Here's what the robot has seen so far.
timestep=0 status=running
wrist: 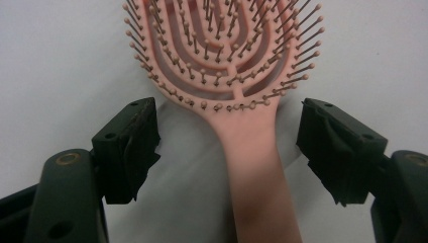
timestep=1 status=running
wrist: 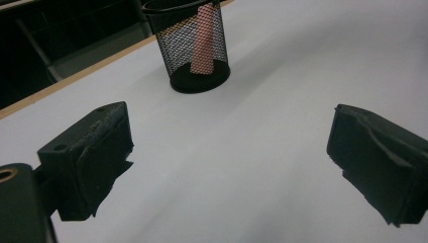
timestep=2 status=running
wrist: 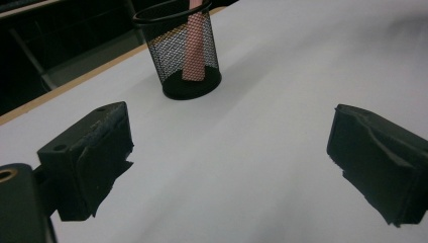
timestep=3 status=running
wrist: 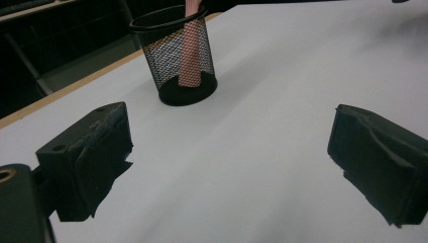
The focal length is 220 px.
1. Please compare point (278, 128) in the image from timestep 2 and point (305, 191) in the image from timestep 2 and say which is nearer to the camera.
point (305, 191) in the image from timestep 2
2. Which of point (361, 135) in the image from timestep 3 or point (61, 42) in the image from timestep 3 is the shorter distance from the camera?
point (361, 135) in the image from timestep 3
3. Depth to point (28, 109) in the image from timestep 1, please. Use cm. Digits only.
32.2
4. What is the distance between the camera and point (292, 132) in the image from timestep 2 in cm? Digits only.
20.2
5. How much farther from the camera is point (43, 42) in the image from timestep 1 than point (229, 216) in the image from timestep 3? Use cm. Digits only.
119.0
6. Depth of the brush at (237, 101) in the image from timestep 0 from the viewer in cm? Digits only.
7.8
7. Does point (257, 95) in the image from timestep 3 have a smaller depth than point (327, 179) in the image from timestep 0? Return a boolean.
False
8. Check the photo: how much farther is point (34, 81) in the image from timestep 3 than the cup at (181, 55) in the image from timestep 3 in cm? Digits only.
107.7
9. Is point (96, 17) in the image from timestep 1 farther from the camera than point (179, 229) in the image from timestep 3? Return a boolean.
True
